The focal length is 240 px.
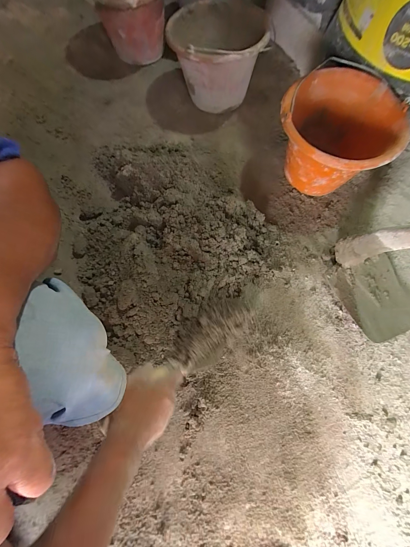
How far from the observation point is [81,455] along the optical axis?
16.59 inches

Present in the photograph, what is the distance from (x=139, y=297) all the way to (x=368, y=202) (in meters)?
0.63

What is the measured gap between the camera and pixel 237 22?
636mm

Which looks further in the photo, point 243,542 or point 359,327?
point 359,327

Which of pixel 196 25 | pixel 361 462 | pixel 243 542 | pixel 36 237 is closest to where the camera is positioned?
pixel 36 237

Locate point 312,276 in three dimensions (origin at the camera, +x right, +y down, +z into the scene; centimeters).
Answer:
(24.8, 0.8, 54.4)

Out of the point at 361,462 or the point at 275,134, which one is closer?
the point at 361,462

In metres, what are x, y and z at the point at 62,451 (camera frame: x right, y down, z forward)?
(-0.258, 0.325, 0.421)

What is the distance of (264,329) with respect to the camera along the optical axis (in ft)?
1.63

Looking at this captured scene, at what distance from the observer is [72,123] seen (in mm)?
689

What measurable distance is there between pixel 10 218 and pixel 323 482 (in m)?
0.59

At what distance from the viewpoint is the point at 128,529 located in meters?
0.38

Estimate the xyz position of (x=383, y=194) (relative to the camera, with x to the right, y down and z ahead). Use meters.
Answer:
(0.475, -0.207, 0.633)

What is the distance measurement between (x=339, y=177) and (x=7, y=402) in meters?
0.65

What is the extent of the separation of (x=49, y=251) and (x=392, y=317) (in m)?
0.62

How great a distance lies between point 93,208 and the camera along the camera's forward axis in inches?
22.93

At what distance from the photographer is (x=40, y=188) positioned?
23.6 centimetres

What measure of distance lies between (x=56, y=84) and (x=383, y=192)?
96.4 centimetres

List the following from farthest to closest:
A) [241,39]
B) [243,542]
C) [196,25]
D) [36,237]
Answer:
[241,39] > [196,25] > [243,542] > [36,237]

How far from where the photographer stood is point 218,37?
651 mm

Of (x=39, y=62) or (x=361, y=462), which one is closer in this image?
(x=361, y=462)

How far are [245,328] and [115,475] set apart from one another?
0.32 m

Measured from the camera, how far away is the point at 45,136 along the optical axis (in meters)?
0.69
